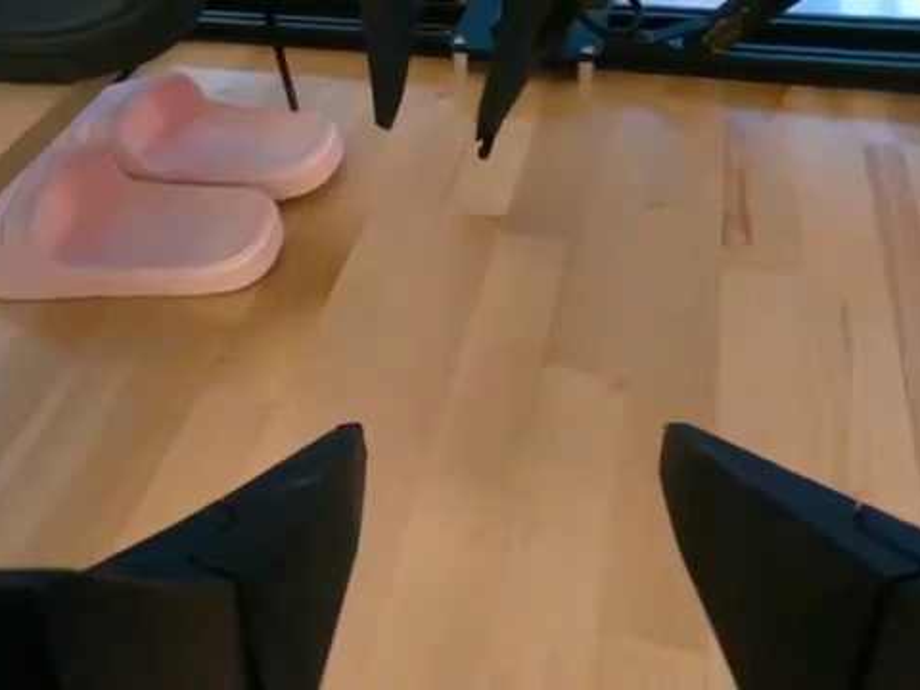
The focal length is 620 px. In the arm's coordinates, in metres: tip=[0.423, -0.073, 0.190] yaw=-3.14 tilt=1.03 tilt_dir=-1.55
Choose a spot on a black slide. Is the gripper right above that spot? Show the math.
Black slide: at (41, 41)
Spot straight below the gripper: (485, 680)
Error right in the image: about -0.201 m
Error up in the image: about 0.238 m
Image right, in the arm's axes = (cos(yaw), sin(yaw)) = (cos(-3.14), sin(-3.14)) = (-1.000, -0.002)
Image up, in the arm's axes = (-sin(yaw), cos(yaw)) = (0.002, -1.000)
Move = error right * image right + error up * image up = -0.201 * (-1.000, -0.002) + 0.238 * (0.002, -1.000) = (0.201, -0.238) m
New position = tip + move = (0.423, -0.073) + (0.201, -0.238) = (0.624, -0.311) m
Length of the move = sqrt(0.201^2 + (-0.238)^2) = 0.312 m
Lined up (within 0.02 m)? 0.312 >= 0.02, so no
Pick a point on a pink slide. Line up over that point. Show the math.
Pink slide: at (87, 232)
Spot straight below the gripper: (485, 680)
Error right in the image: about -0.270 m
Error up in the image: about 0.283 m
Image right, in the arm's axes = (cos(yaw), sin(yaw)) = (cos(-3.14), sin(-3.14)) = (-1.000, -0.002)
Image up, in the arm's axes = (-sin(yaw), cos(yaw)) = (0.002, -1.000)
Move = error right * image right + error up * image up = -0.270 * (-1.000, -0.002) + 0.283 * (0.002, -1.000) = (0.271, -0.282) m
New position = tip + move = (0.423, -0.073) + (0.271, -0.282) = (0.694, -0.355) m
Length of the move = sqrt(0.271^2 + (-0.282)^2) = 0.391 m
Already lined up (within 0.02 m)? 0.391 >= 0.02, so no
